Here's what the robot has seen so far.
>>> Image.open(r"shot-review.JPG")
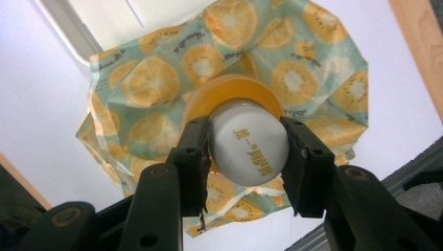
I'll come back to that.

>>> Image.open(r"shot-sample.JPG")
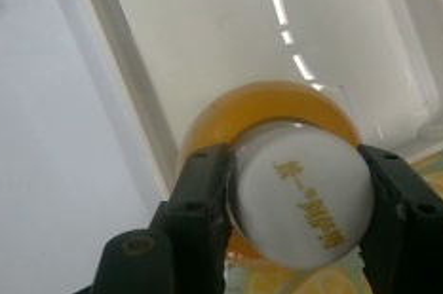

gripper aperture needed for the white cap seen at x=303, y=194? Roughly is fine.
Best guess: 31 mm.
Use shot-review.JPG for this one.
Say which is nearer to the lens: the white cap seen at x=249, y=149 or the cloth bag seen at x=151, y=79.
It looks like the white cap is nearer.
